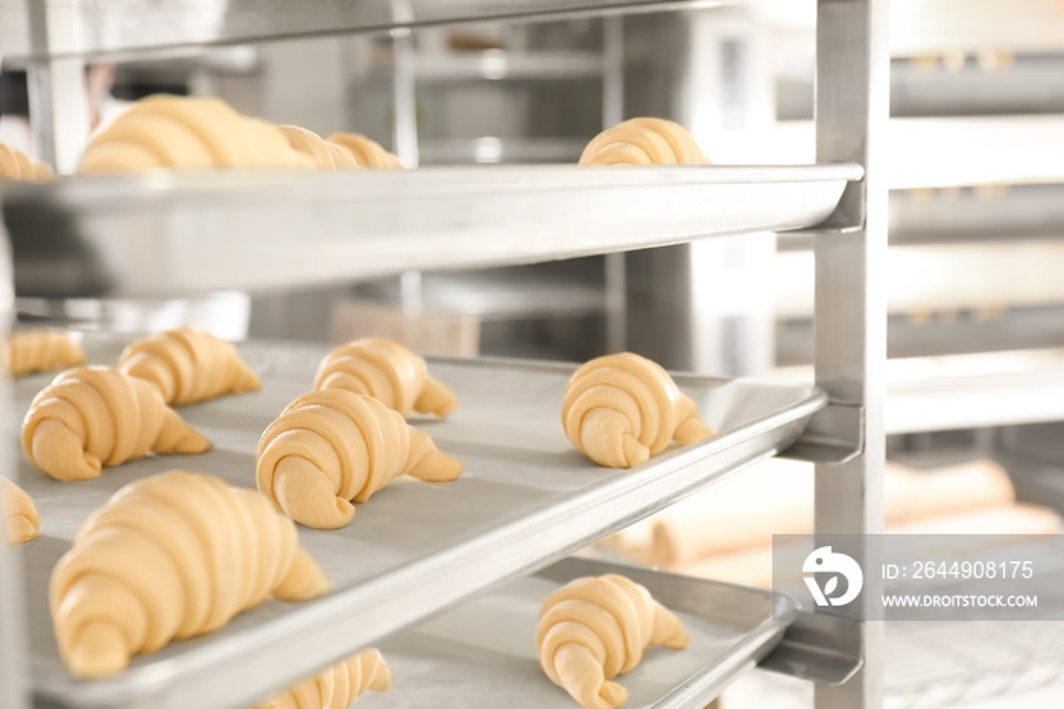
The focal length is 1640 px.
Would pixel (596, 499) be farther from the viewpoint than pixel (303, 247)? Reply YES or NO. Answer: YES
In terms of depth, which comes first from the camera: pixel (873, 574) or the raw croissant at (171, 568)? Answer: raw croissant at (171, 568)
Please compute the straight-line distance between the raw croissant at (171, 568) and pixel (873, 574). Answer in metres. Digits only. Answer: 0.472
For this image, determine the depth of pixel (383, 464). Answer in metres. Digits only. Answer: 0.884
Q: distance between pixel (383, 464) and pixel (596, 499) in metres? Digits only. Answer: 0.134
